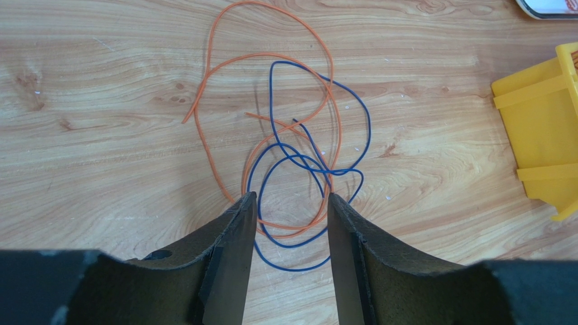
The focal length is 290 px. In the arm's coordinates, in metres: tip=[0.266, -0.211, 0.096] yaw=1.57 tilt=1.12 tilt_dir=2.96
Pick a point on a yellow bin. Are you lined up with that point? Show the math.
Yellow bin: at (534, 93)
Going straight down, the gripper lands at: (253, 210)
Error right in the picture ~ 0.284 m
Error up in the picture ~ 0.127 m
Picture right, in the arm's axes = (cos(yaw), sin(yaw)) = (cos(1.57), sin(1.57)) = (0.001, 1.000)
Picture up, in the arm's axes = (-sin(yaw), cos(yaw)) = (-1.000, 0.001)
Move = error right * picture right + error up * picture up = 0.284 * (0.001, 1.000) + 0.127 * (-1.000, 0.001) = (-0.127, 0.284) m
New position = tip + move = (0.266, -0.211) + (-0.127, 0.284) = (0.139, 0.073) m
Length of the move = sqrt((-0.127)**2 + 0.284**2) = 0.311 m
Lined up (within 0.02 m)? 0.311 >= 0.02, so no
